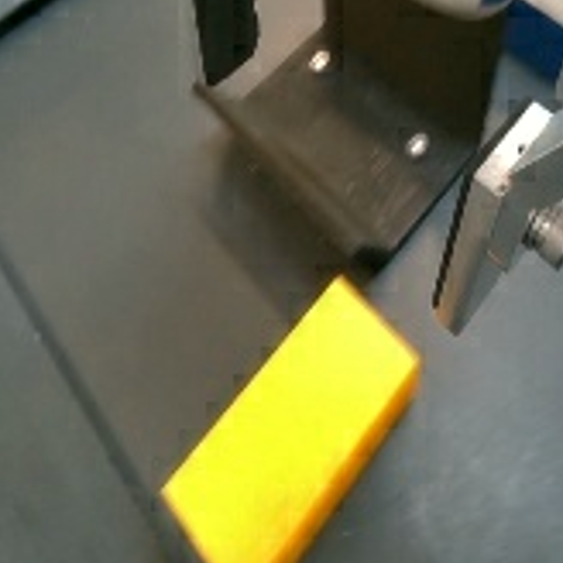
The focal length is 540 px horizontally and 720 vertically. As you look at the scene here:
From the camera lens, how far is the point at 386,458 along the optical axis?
9.18 inches

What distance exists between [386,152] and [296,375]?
0.395ft

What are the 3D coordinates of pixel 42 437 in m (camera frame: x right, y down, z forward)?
(-0.099, 0.048, 0.227)

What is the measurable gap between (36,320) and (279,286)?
0.13 metres

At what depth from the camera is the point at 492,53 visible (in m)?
0.25

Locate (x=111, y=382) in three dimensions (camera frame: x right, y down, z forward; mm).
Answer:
(-82, 37, 263)

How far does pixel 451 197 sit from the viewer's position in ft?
0.94

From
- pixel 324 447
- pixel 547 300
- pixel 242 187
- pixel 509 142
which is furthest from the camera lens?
pixel 242 187

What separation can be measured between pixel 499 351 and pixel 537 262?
4.5 centimetres

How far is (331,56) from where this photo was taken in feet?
1.07

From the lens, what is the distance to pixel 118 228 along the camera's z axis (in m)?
0.30

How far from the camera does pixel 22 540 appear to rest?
7.62 inches

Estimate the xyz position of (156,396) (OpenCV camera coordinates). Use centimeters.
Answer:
(-5.9, 4.1, 25.7)

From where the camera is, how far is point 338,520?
0.23 metres

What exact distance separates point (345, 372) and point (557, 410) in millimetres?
98

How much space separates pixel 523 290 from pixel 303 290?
0.11 m

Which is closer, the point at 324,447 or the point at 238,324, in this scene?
the point at 324,447

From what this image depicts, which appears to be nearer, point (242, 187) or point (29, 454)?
point (29, 454)

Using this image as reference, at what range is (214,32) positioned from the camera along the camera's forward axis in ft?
0.52

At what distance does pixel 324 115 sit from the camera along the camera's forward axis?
0.31m

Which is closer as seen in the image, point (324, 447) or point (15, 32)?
point (324, 447)

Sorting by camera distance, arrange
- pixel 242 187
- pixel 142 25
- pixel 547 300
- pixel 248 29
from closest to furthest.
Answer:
pixel 248 29 < pixel 547 300 < pixel 242 187 < pixel 142 25

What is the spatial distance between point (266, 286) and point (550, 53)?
19.5cm
